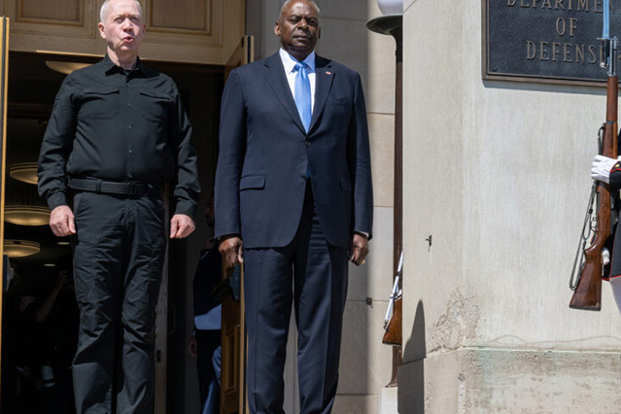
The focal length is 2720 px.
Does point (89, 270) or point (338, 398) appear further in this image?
point (338, 398)

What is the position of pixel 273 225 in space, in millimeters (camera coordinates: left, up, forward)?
(177, -91, 13050)

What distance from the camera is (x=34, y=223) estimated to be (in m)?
33.2

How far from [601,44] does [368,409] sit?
4.27 meters

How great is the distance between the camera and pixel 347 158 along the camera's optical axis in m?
13.6

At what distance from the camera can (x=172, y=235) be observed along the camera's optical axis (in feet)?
43.5

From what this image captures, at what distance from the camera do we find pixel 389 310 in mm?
15245

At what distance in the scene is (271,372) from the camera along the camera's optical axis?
1286 cm

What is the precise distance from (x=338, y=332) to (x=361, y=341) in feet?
15.2

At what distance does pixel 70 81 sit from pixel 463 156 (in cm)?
200

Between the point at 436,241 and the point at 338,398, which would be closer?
the point at 436,241

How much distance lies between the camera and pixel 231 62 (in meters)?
18.1

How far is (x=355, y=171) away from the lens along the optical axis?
44.5ft

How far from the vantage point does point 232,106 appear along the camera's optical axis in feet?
44.1

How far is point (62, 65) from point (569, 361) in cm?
683

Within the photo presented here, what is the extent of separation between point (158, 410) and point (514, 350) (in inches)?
240

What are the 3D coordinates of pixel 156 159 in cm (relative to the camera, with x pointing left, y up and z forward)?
(76, 23, 1339)

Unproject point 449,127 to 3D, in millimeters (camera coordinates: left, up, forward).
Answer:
(-714, 407, 13958)

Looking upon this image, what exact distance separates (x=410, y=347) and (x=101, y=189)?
2261mm

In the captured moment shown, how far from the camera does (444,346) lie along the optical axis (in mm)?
13792

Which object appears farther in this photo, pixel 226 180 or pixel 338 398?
pixel 338 398
